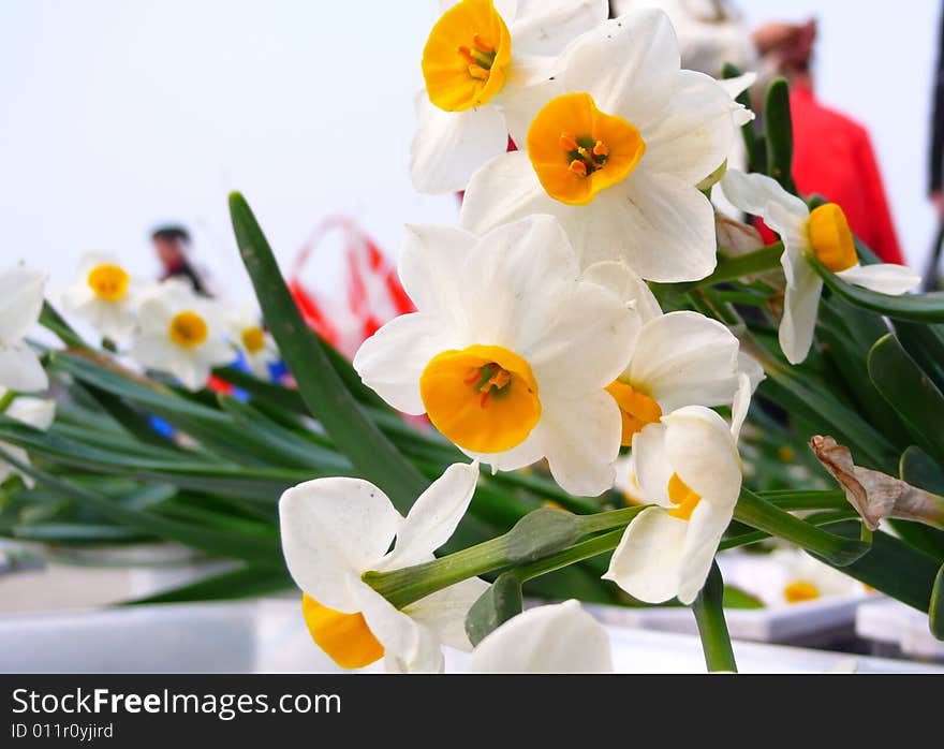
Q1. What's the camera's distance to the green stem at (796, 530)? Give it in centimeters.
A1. 16 cm

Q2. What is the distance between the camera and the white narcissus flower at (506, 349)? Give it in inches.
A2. 6 in

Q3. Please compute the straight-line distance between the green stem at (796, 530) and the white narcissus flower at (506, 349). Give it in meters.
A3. 0.04 m

